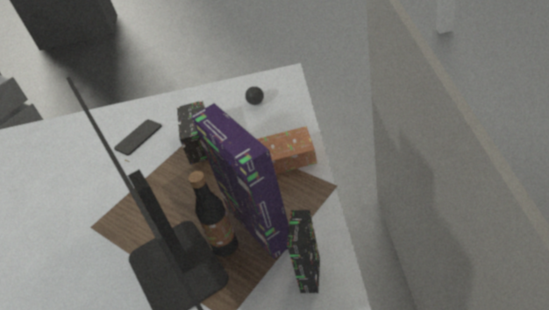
range delta the monitor at x=154, y=262 minus the box at x=303, y=250: 0.219 metres
camera-to-pixel x=162, y=271 distance: 1.089 metres
farther from viewpoint the phone at x=138, y=137 vs pixel x=297, y=269: the phone at x=138, y=137
pixel x=219, y=207 observed depth: 1.011 metres
